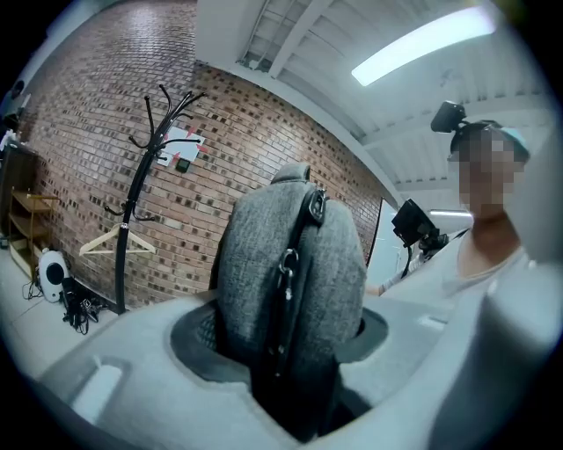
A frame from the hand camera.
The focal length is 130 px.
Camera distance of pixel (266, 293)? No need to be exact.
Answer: 7 cm
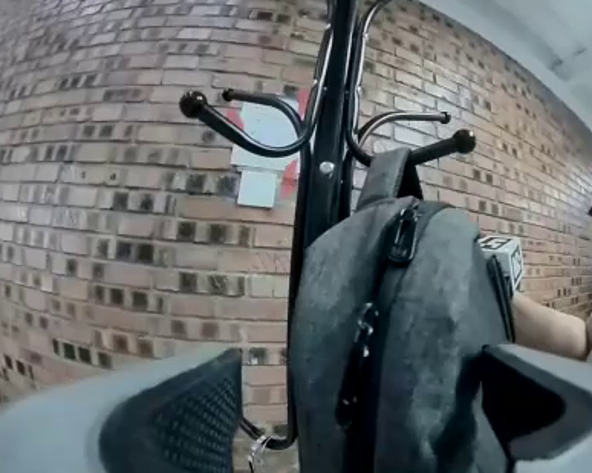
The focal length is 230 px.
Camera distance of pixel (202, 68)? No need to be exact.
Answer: 60 cm
